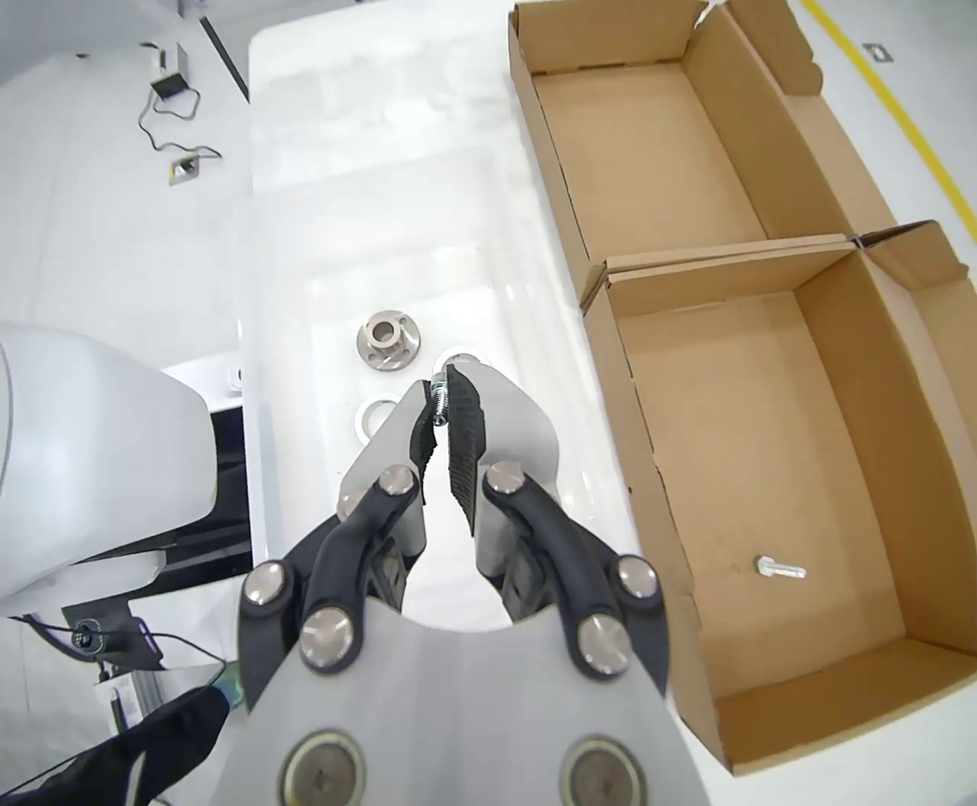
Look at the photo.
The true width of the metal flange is 2.1 inches.
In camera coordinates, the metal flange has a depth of 12.0 inches.
